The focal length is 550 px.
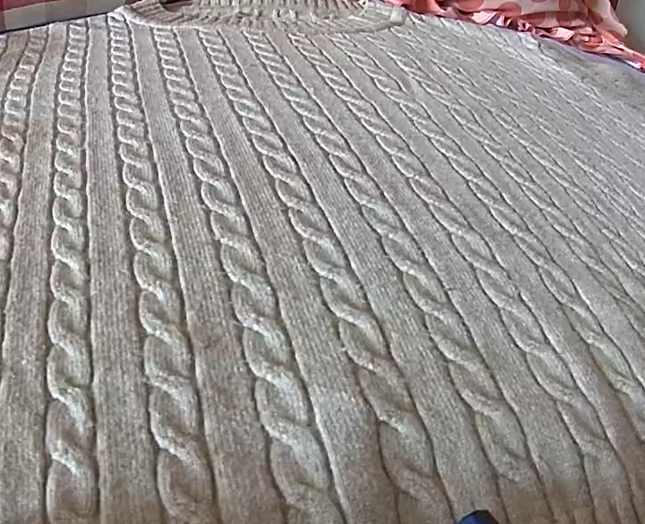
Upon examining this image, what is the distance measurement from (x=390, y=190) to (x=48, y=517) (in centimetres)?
16.8

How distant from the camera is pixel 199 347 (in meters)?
0.143

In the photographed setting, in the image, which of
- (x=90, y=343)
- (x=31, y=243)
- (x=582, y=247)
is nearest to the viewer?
(x=90, y=343)

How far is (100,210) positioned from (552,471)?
16.6 centimetres

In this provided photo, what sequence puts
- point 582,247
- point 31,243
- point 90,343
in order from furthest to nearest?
point 582,247 → point 31,243 → point 90,343

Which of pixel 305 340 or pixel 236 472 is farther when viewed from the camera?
pixel 305 340

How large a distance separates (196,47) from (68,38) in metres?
0.098

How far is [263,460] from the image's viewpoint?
0.393 feet

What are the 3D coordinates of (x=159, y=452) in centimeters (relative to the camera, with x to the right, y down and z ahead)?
(-3.7, 4.4, 11.8)

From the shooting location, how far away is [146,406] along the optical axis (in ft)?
0.414

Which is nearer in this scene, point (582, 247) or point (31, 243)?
point (31, 243)

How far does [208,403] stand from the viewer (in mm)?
130

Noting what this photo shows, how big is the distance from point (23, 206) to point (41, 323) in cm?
6.5

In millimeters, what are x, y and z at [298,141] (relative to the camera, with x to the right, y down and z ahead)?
(-9, -53, 237)

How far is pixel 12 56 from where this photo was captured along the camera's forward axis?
0.985 feet

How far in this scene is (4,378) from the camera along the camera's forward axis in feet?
0.408

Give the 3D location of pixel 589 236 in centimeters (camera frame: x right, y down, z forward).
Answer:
(11.5, -1.6, 21.8)

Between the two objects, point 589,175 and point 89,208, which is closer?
point 89,208

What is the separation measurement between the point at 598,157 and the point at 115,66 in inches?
11.01

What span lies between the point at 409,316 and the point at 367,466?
0.175ft

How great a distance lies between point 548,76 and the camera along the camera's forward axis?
377 mm

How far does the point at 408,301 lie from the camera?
0.168 meters

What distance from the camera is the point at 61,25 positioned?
1.161 ft
